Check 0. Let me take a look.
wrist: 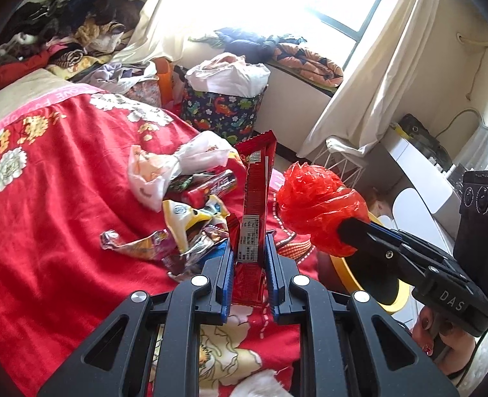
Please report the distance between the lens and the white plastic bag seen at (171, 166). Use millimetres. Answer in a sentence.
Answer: The white plastic bag seen at (171, 166) is at a depth of 245 mm.
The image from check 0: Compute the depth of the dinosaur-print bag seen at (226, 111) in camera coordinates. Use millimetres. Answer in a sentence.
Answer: Looking through the camera, the dinosaur-print bag seen at (226, 111) is about 1068 mm away.
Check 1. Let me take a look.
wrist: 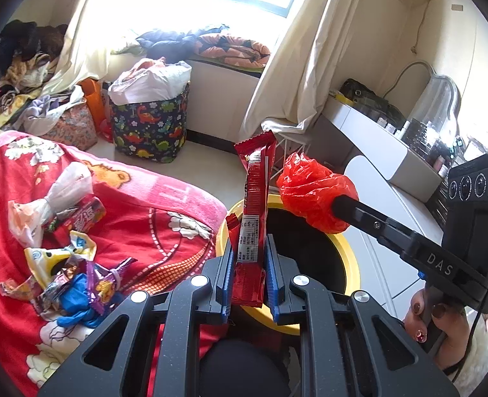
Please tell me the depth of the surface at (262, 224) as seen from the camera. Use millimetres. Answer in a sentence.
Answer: The photo places the surface at (262, 224) at a depth of 106 mm.
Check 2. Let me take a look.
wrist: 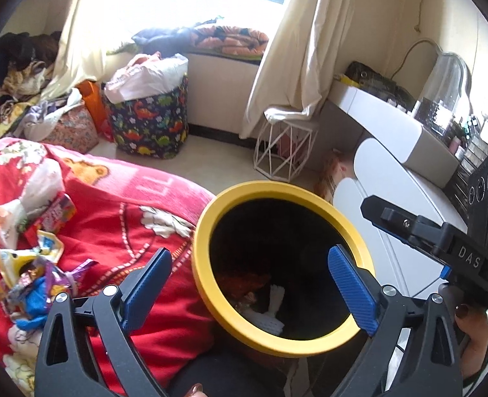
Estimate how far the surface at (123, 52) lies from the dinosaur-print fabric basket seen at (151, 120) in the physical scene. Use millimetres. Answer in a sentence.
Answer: Between the dinosaur-print fabric basket seen at (151, 120) and the surface at (123, 52), the distance is 818 mm.
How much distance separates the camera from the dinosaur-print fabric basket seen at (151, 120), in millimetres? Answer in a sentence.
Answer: The camera's distance to the dinosaur-print fabric basket seen at (151, 120) comes out to 949 mm.
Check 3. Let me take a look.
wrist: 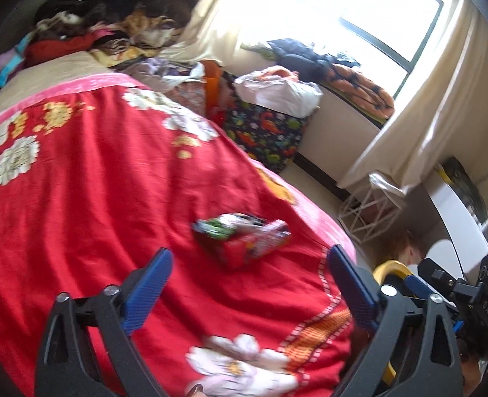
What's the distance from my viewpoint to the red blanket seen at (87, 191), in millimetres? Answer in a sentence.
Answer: The camera is separated from the red blanket seen at (87, 191) by 160 mm.
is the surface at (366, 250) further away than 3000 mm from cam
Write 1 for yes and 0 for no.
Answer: 0
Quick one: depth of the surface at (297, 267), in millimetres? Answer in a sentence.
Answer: The surface at (297, 267) appears at a camera distance of 252 mm.
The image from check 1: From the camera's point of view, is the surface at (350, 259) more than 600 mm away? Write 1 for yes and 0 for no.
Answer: 0
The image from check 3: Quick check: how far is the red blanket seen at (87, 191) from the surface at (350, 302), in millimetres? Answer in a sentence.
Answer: The distance from the red blanket seen at (87, 191) to the surface at (350, 302) is 237 mm.
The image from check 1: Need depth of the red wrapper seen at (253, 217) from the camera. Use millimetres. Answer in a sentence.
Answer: Relative to the camera, the red wrapper seen at (253, 217) sits at a depth of 107 mm.
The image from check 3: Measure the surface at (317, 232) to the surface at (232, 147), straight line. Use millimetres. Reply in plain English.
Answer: Straight-line distance, the surface at (317, 232) to the surface at (232, 147): 201 mm.
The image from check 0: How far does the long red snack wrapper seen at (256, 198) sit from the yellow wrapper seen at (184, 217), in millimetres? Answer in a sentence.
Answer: The distance from the yellow wrapper seen at (184, 217) to the long red snack wrapper seen at (256, 198) is 113 mm.
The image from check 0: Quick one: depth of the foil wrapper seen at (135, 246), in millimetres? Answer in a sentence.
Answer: The foil wrapper seen at (135, 246) appears at a camera distance of 167 mm.
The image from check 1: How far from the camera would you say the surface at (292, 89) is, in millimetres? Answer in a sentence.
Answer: The camera sees the surface at (292, 89) at a depth of 1085 mm.
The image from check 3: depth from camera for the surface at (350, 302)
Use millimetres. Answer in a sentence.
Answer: The depth of the surface at (350, 302) is 72 mm.
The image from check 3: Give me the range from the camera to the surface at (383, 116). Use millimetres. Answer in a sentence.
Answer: Relative to the camera, the surface at (383, 116) sits at a depth of 1001 mm.
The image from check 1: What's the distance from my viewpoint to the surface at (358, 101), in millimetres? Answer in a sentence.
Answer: The surface at (358, 101) has a depth from the camera of 1006 mm.
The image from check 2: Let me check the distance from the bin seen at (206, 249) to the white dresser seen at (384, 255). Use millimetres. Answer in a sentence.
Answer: A string stretched from the bin seen at (206, 249) to the white dresser seen at (384, 255) would measure 521 mm.
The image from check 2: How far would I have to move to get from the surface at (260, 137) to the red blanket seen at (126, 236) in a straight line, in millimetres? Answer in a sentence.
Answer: The distance of the surface at (260, 137) from the red blanket seen at (126, 236) is about 1167 mm.
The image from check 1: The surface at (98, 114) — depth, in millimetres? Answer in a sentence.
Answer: The surface at (98, 114) sits 1115 mm from the camera.
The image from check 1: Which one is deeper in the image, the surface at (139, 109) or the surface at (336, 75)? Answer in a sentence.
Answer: Of the two, the surface at (336, 75) and the surface at (139, 109), the farther is the surface at (336, 75).
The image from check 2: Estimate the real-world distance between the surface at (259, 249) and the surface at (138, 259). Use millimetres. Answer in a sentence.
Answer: In the real scene, the surface at (259, 249) and the surface at (138, 259) are separated by 247 mm, point to point.
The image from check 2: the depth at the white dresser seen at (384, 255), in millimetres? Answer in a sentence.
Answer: From the lens, the white dresser seen at (384, 255) is about 453 mm away.
